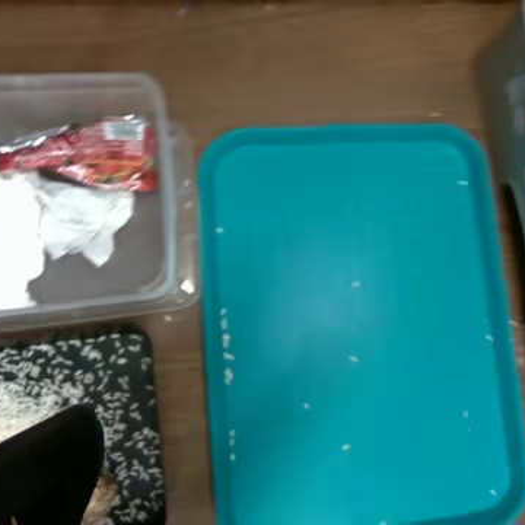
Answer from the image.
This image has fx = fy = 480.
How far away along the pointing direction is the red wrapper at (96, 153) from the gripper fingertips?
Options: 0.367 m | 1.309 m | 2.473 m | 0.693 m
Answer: 0.367 m
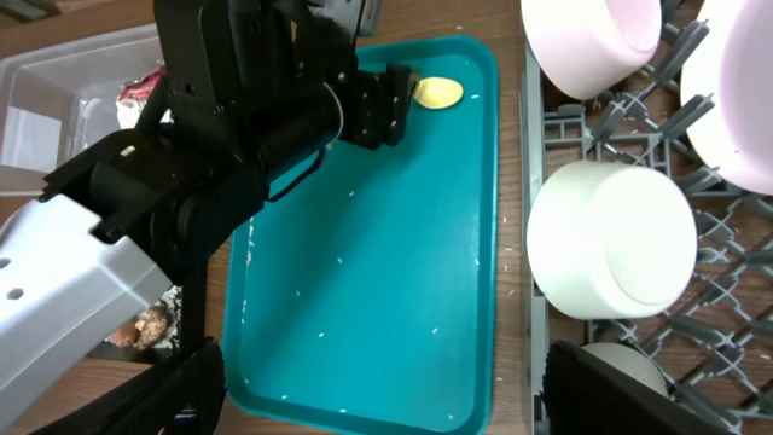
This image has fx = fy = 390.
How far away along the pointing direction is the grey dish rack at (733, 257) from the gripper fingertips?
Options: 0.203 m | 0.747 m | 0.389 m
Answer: 0.203 m
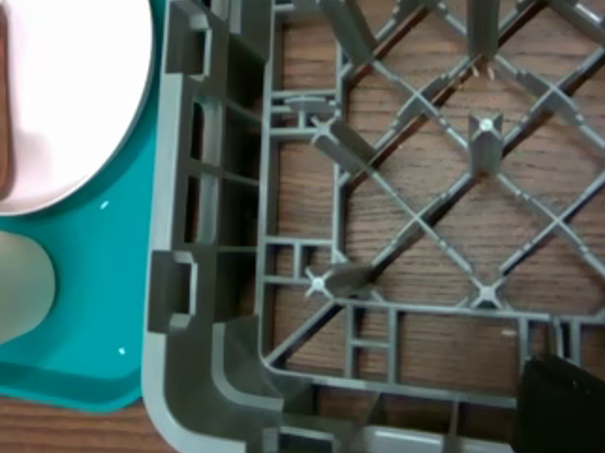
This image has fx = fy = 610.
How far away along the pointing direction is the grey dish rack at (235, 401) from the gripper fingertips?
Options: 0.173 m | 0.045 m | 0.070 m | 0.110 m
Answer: 0.110 m
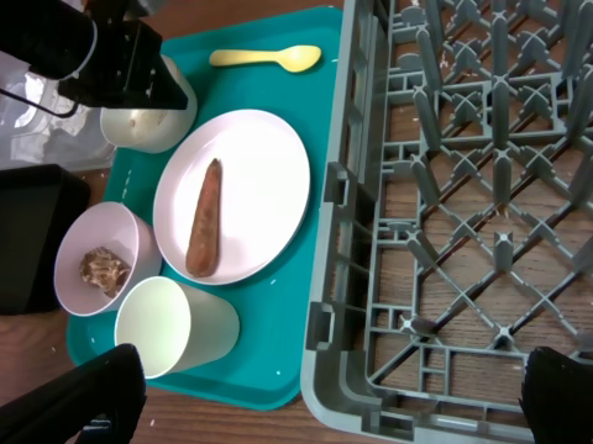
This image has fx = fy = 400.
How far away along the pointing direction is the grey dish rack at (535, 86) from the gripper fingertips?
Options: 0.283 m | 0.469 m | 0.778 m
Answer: 0.283 m
